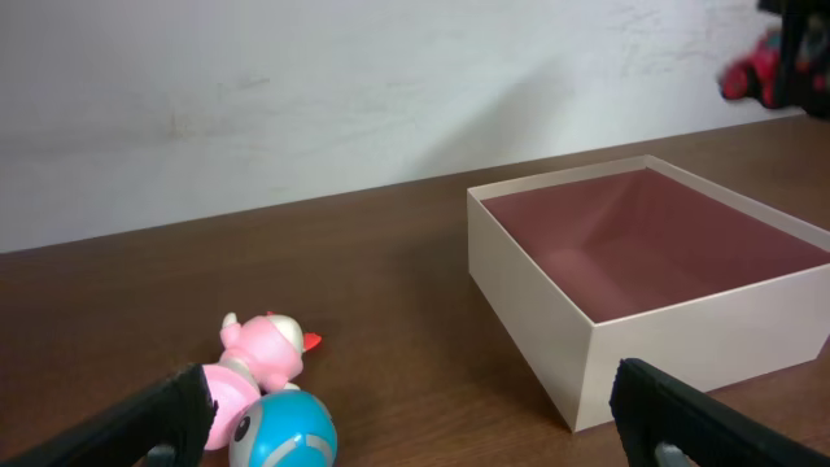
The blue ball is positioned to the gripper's left.
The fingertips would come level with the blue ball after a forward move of 0.081 m.
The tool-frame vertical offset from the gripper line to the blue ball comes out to 0.120 m down.
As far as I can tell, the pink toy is 0.305 m from the camera.
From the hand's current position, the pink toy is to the left.
